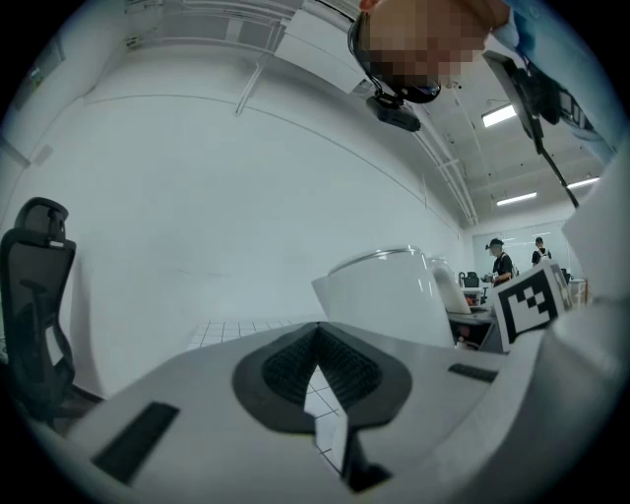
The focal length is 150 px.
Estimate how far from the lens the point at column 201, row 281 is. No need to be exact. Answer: 23 in, roughly.
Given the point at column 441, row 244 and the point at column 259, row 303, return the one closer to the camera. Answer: The nearer one is the point at column 259, row 303.
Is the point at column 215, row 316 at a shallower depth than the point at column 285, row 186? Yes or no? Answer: yes
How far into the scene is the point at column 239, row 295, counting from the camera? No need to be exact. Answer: Around 26 in.
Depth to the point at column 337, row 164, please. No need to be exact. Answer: Estimated at 41 in.
